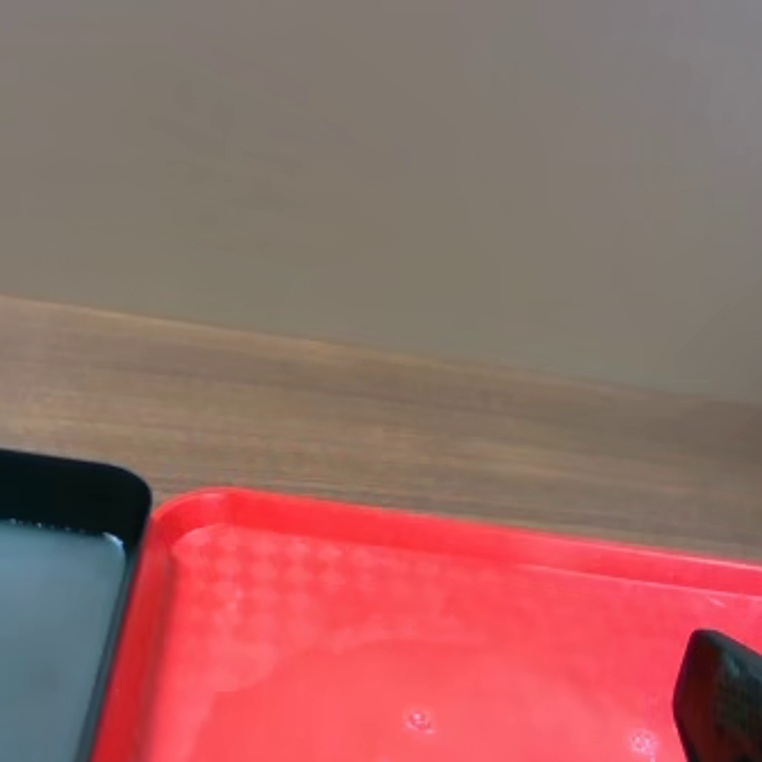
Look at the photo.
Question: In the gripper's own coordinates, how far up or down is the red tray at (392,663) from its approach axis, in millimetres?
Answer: 171 mm down

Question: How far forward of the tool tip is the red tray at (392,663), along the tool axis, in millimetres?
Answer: approx. 173 mm

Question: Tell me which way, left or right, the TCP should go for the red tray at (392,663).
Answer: right

